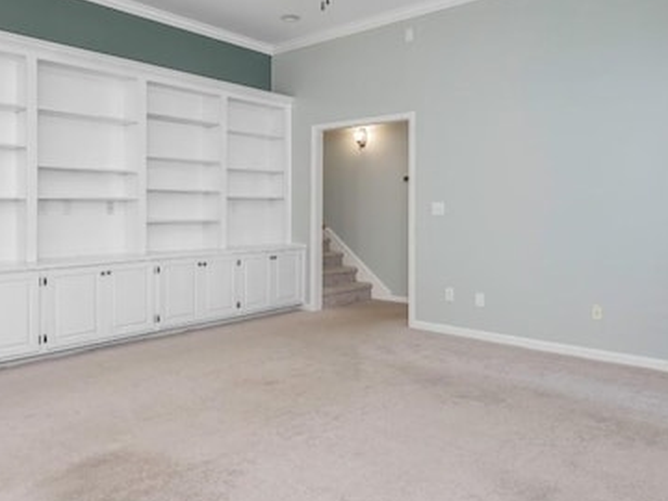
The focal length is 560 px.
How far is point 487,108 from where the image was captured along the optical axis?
4.90m

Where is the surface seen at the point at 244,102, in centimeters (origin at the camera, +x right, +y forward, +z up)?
(-100, 604, 164)

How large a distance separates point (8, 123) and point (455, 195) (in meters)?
3.84

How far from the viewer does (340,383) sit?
380cm

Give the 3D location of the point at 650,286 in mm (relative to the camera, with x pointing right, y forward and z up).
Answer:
(2289, 4142, -249)

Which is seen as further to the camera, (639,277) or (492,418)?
(639,277)

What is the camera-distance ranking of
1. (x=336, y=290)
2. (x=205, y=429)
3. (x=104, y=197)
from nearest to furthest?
(x=205, y=429), (x=104, y=197), (x=336, y=290)

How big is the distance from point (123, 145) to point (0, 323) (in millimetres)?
1888

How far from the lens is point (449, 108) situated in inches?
202

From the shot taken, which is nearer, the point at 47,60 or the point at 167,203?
the point at 47,60

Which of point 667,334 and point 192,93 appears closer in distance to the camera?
point 667,334

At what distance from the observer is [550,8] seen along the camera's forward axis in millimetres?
4473

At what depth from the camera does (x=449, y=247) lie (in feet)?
17.2

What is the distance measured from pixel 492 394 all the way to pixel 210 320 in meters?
2.92

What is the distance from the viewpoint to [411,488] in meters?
2.41

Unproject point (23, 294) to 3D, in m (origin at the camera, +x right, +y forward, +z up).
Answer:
(-2.30, 4.10, -0.31)

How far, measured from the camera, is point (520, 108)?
471cm

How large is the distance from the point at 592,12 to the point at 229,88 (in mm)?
3410

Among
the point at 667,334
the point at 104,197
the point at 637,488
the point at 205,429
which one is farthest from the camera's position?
the point at 104,197

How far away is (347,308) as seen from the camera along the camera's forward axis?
6580 mm

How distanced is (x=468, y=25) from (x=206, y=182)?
119 inches

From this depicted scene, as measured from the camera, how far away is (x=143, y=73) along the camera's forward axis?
4.92 meters

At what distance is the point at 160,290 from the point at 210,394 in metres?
1.79
